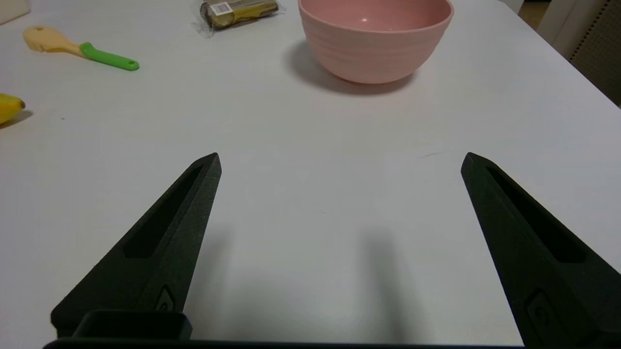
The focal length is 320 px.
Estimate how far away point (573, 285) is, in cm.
6.5
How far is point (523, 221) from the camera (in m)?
0.083
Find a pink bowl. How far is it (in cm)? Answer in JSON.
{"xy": [374, 38], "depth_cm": 26.3}
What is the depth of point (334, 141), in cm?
27.5
